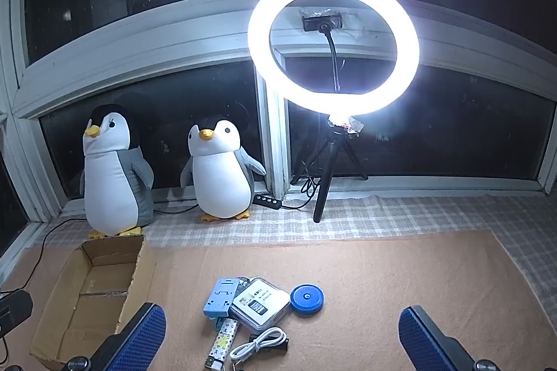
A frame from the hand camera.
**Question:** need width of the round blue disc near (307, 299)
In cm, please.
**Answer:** I'd estimate 4.8 cm.

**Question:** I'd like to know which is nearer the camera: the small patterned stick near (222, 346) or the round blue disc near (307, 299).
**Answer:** The small patterned stick is closest.

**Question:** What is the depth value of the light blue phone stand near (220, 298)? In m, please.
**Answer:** It's roughly 0.380 m from the lens.

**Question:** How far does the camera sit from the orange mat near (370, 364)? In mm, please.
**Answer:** Roughly 314 mm.

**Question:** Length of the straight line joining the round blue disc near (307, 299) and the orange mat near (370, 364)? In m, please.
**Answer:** Close to 0.132 m.

